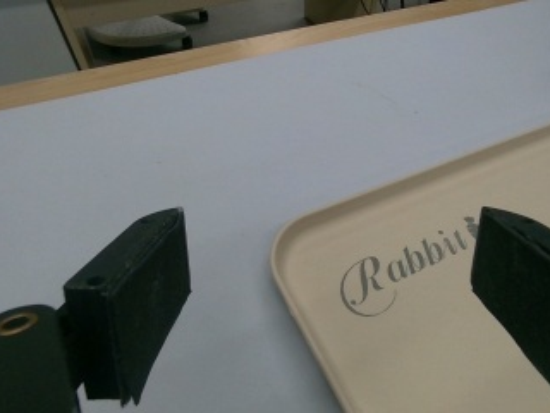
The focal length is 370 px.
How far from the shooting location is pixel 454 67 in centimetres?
36.6

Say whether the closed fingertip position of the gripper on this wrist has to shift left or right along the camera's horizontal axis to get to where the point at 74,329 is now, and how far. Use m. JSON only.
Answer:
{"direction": "left", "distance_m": 0.050}

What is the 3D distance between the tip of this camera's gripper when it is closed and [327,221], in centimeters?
11.5

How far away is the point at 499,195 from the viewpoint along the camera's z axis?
0.785ft

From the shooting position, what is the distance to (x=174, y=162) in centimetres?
27.7

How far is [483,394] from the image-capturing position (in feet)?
0.516

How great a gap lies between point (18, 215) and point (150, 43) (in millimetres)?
1633

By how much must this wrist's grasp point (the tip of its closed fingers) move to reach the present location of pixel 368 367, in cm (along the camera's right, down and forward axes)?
(2.8, 6.6, 5.5)

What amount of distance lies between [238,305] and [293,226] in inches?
2.15

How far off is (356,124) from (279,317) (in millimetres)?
180

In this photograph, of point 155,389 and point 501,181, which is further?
point 501,181

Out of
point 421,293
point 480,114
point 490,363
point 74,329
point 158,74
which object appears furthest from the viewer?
point 158,74

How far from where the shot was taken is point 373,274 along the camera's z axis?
0.202 m

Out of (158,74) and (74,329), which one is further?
(158,74)

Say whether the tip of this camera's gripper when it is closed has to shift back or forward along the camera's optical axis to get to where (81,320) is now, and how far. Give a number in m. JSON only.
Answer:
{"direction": "back", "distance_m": 0.048}

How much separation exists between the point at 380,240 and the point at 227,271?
90mm

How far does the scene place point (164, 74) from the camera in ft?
1.327

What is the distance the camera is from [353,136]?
29.1cm

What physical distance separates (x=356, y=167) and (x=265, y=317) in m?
0.130

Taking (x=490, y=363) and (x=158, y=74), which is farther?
(x=158, y=74)

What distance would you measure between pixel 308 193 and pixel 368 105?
0.123 meters

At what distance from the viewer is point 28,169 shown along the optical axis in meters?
0.277

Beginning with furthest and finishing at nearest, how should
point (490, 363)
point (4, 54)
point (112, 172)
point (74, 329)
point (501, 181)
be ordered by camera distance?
point (4, 54) → point (112, 172) → point (501, 181) → point (490, 363) → point (74, 329)

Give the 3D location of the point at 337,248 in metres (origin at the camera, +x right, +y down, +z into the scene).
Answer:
(0.037, 0.024, 0.215)

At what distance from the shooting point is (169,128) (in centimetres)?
30.8

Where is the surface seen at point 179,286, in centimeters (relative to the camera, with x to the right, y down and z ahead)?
(-2.3, 2.0, 9.3)

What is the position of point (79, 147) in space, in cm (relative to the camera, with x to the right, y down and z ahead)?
(-15.0, -4.6, 29.4)
